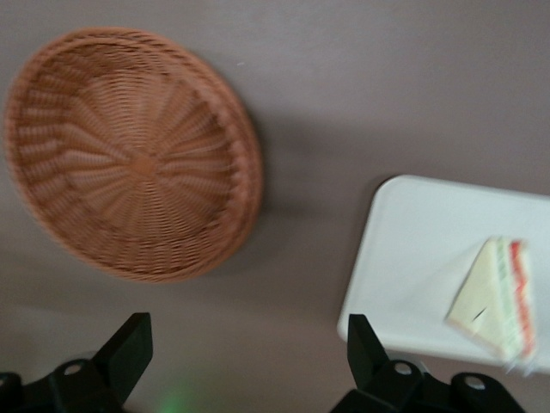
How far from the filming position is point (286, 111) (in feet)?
1.280

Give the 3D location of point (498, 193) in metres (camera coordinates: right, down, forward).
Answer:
(0.276, -0.022, 0.414)

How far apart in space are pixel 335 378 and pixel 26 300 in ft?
1.688

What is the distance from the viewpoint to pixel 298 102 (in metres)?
0.386

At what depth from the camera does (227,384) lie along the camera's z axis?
1.876 ft

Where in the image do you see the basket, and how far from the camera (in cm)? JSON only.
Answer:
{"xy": [129, 155], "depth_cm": 41.0}

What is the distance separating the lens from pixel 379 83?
1.226 feet

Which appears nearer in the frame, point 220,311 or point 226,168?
point 226,168

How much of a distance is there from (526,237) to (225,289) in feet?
1.367

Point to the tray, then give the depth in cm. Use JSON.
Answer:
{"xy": [412, 249], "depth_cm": 45.1}

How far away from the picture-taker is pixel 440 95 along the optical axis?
14.75 inches

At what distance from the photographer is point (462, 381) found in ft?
0.313

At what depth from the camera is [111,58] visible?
0.349m

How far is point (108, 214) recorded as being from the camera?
1.451ft

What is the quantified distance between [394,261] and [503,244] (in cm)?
13.9

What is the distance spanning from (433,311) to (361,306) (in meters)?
0.106

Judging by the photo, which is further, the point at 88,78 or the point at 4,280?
the point at 4,280

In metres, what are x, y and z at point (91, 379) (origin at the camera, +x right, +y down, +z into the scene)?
(-0.056, 0.051, 0.099)

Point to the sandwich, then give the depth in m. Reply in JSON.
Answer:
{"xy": [498, 297], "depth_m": 0.405}
